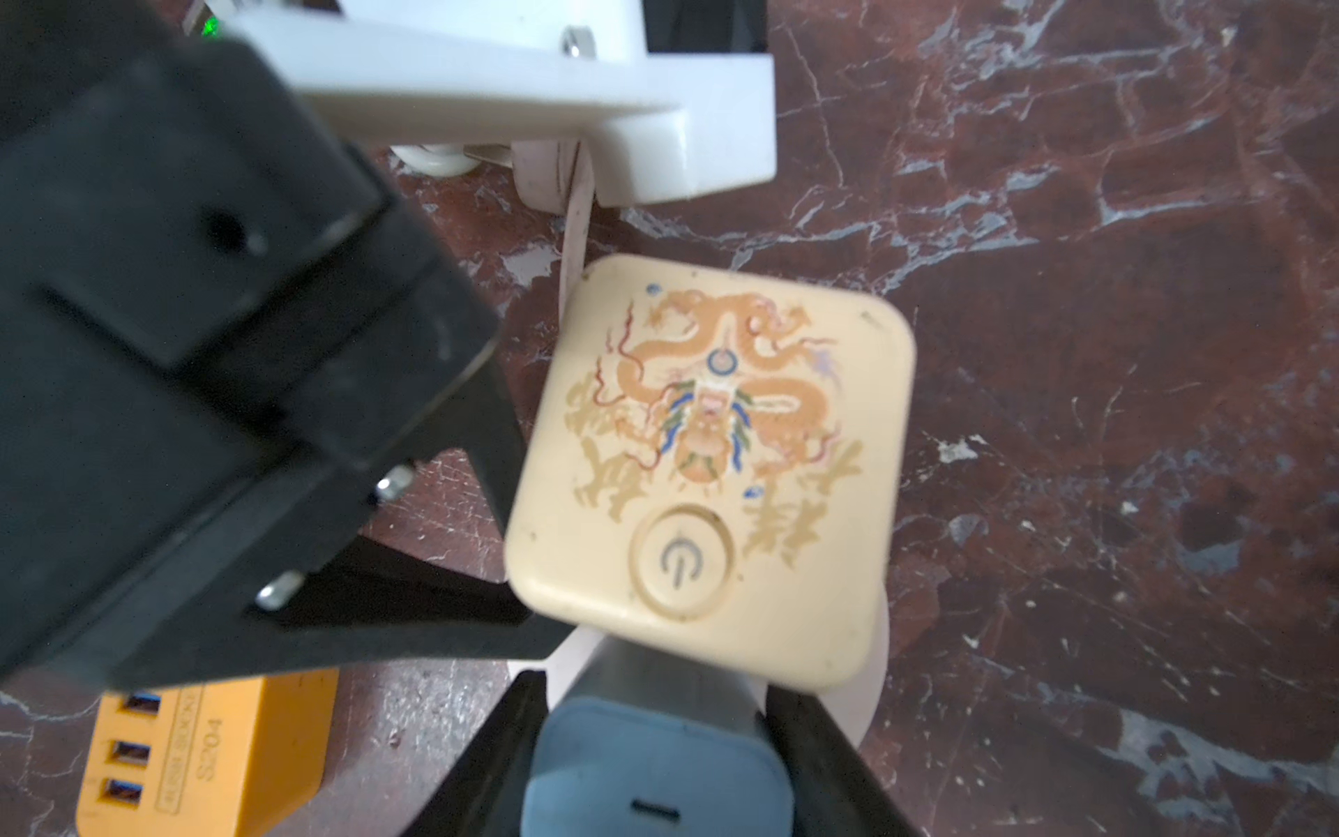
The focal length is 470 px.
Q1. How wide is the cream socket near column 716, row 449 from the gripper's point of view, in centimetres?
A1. approx. 5.8 cm

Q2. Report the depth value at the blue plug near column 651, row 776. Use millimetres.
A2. approx. 74 mm

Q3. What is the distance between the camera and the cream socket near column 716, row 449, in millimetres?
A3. approx. 75 mm

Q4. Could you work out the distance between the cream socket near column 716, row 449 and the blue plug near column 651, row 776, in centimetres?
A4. approx. 4.9 cm

